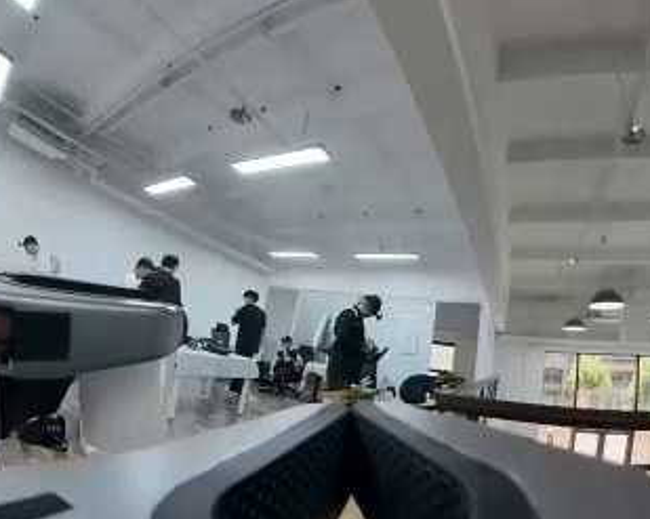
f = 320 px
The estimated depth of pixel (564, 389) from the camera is 6.26 metres.
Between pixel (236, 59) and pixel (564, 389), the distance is 9.14 metres.
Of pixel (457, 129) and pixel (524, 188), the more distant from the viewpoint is pixel (524, 188).
